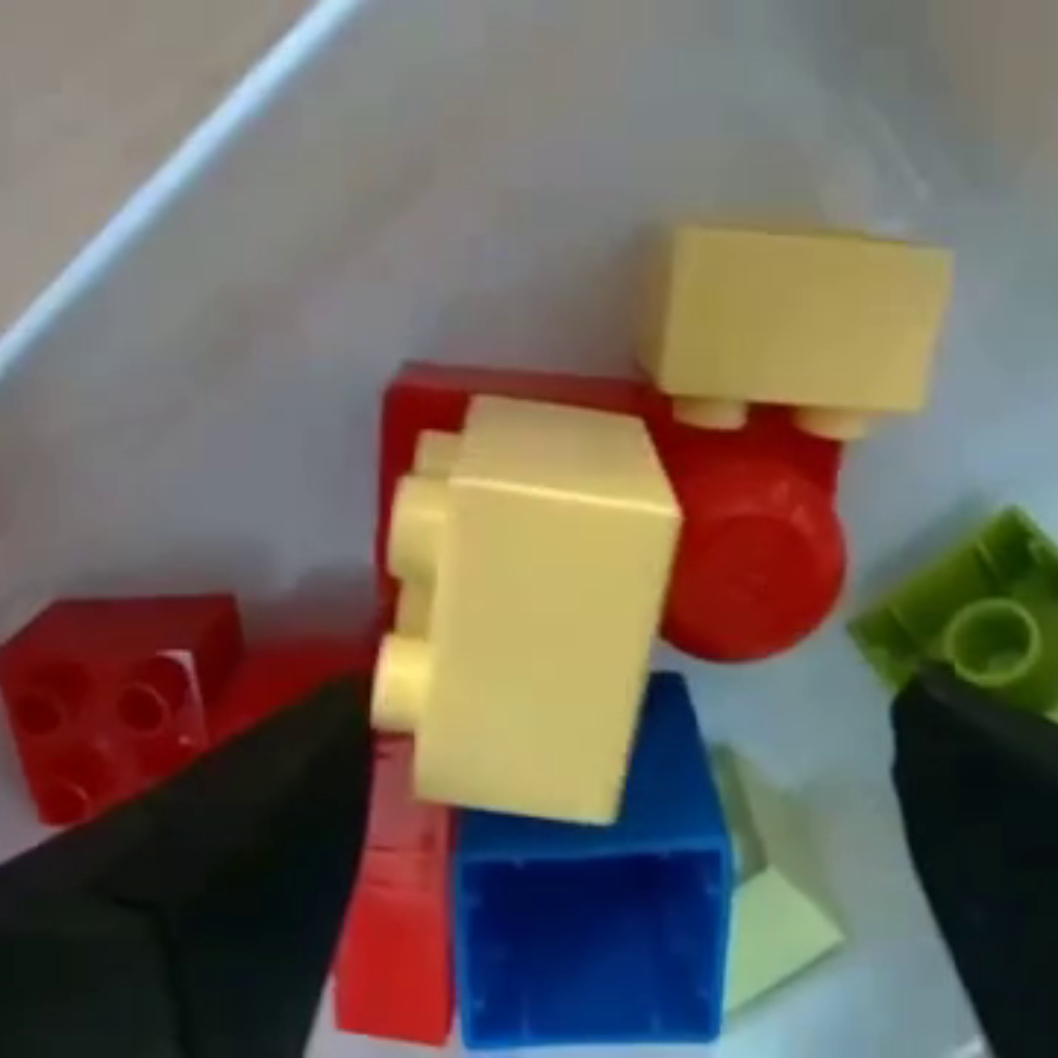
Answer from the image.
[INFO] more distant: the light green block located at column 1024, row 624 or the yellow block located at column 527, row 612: light green block
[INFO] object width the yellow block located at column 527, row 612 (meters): 0.03
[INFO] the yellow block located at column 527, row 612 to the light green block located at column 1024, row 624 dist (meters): 0.08
